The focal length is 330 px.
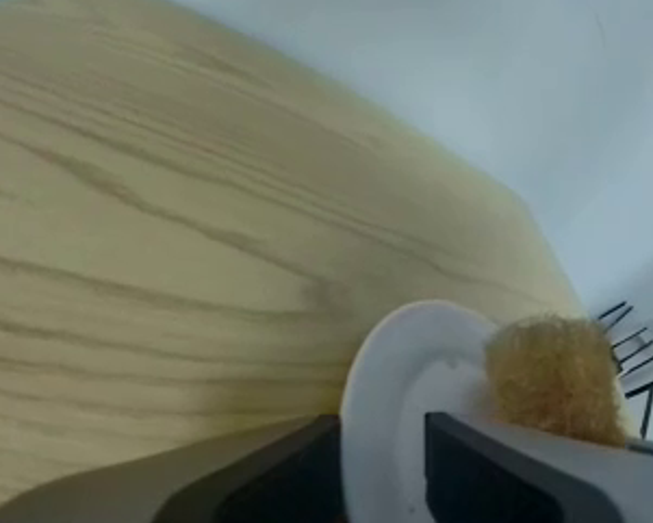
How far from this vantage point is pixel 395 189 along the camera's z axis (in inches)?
8.89

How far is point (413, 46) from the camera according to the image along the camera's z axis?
0.267 m

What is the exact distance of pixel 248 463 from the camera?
0.066 m

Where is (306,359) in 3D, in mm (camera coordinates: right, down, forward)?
(-8, 37, 123)

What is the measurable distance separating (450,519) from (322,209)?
14.5 cm

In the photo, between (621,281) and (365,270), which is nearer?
(365,270)

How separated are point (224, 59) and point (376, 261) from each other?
176mm

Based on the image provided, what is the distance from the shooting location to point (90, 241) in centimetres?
10.3

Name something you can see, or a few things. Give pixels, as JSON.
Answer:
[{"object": "plate", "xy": [391, 376]}, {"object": "scrubber", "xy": [556, 376]}]

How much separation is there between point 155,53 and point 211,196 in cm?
11.7

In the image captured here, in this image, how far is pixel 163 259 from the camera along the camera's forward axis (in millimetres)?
115

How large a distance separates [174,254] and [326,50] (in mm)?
247

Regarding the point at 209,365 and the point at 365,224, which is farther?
the point at 365,224

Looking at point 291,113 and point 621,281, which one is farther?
point 621,281

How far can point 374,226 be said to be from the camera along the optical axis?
0.189 m

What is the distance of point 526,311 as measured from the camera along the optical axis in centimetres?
23.1

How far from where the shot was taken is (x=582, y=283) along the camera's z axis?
743mm

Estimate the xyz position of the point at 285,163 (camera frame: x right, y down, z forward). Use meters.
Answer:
(-0.024, -0.054, 0.178)
